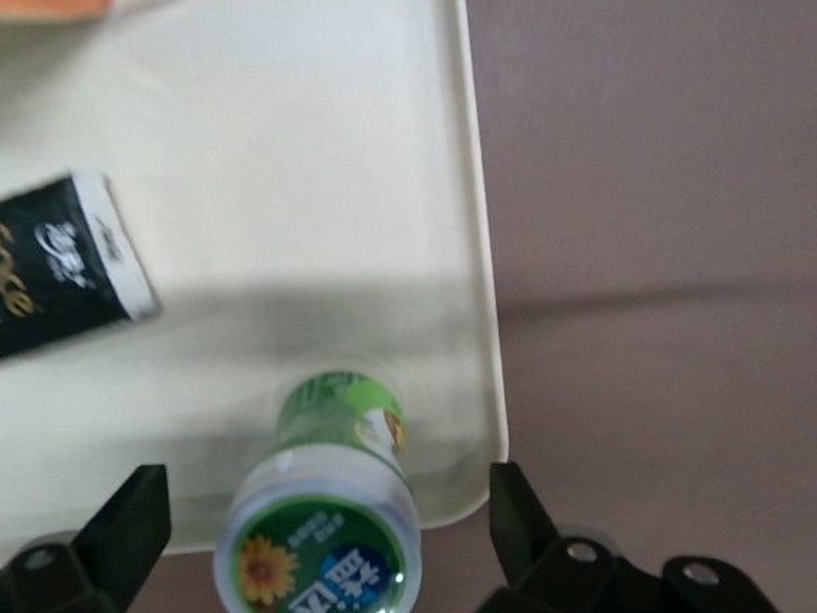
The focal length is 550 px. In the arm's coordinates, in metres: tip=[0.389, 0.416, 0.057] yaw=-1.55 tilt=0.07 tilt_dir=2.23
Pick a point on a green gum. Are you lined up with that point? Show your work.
Green gum: pixel (324, 509)
Where the gripper would land: (334, 469)
Offset right in the picture: about 0.000 m
Offset up in the picture: about 0.000 m
Picture right, in the arm's axes = (cos(yaw), sin(yaw)) = (cos(-1.55), sin(-1.55)) = (0.021, -1.000)
Picture up, in the arm's axes = (-sin(yaw), cos(yaw)) = (1.000, 0.021)
Move = offset right * picture right + offset up * picture up = 0.000 * (0.021, -1.000) + 0.000 * (1.000, 0.021) = (0.000, 0.000) m
New position = tip + move = (0.389, 0.416) + (0.000, 0.000) = (0.389, 0.416) m
Distance to move = sqrt(0.000^2 + 0.000^2) = 0.000 m
Lined up (within 0.02 m)? 0.000 < 0.02, so yes
